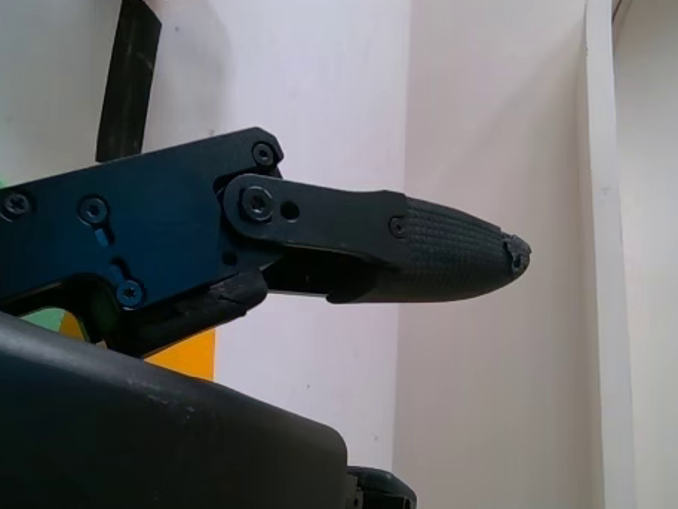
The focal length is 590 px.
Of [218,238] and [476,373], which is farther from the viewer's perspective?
[476,373]

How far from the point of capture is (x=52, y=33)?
8.59 inches

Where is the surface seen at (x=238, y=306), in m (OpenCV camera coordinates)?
(-0.015, 0.008, 0.087)

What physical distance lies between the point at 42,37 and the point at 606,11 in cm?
81.5

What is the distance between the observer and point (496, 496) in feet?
2.416

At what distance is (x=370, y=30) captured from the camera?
634mm

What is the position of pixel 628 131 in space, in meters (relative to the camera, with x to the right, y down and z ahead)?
(0.429, -0.182, 0.906)

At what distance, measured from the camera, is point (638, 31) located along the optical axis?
95.4 cm

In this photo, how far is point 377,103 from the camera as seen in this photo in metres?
0.655

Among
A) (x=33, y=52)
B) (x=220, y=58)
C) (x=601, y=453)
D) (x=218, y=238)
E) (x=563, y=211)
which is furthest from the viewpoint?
(x=563, y=211)

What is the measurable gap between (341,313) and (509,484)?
0.361 meters

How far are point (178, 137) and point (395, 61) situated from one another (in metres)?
0.498

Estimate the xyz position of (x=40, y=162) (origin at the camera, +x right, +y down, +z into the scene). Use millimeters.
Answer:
(-110, -34, 209)

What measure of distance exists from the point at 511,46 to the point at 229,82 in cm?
66.4

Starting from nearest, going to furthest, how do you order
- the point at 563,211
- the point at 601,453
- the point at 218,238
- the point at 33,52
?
the point at 218,238, the point at 33,52, the point at 601,453, the point at 563,211

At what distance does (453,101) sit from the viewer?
88.2 centimetres

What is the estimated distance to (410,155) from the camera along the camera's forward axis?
0.866 m

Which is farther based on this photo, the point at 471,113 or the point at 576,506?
the point at 471,113

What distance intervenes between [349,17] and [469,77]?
372 millimetres

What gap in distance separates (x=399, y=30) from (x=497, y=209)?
275 mm

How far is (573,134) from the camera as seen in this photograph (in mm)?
855

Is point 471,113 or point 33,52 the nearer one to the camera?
point 33,52

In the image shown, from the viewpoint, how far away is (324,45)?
503mm
